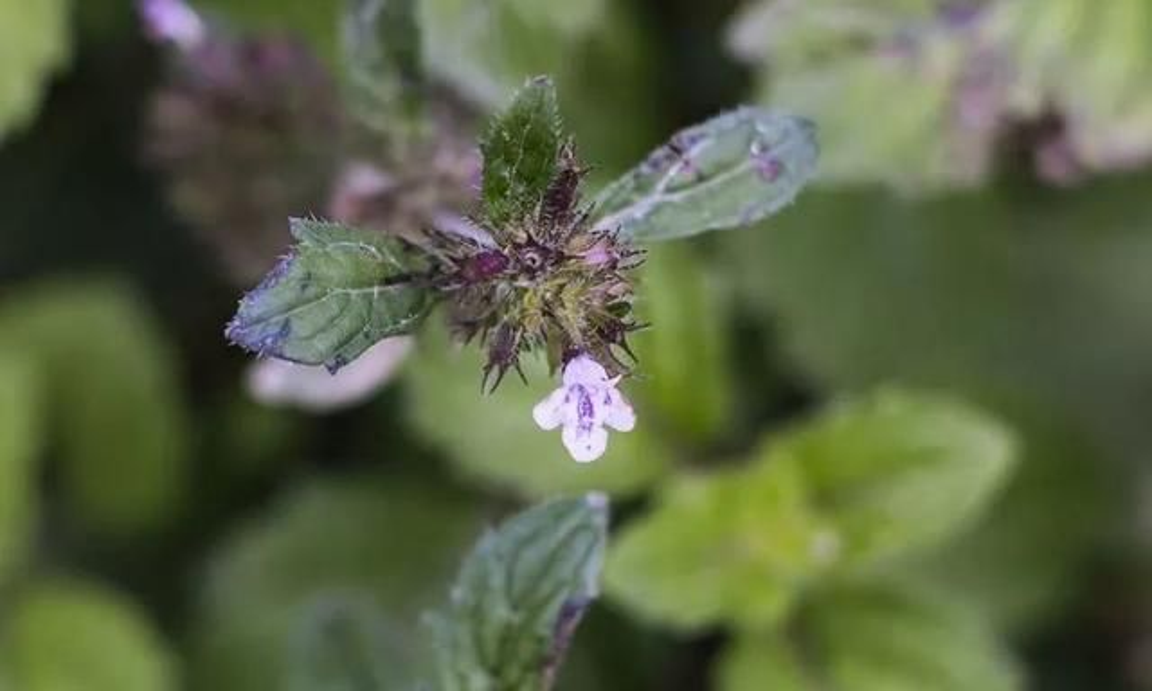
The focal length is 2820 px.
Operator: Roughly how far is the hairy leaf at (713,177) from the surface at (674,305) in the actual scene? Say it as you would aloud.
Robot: eight centimetres
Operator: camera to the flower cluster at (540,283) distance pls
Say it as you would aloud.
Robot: twenty-six centimetres
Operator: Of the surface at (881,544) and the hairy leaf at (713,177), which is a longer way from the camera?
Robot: the surface at (881,544)
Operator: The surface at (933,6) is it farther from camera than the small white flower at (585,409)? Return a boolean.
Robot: true
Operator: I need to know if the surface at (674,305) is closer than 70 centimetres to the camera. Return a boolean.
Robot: true
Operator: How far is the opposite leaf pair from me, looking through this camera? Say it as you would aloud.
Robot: twenty-six centimetres
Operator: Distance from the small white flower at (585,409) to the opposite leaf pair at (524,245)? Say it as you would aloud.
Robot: two centimetres
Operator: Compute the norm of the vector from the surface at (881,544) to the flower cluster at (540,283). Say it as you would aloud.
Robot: twelve centimetres
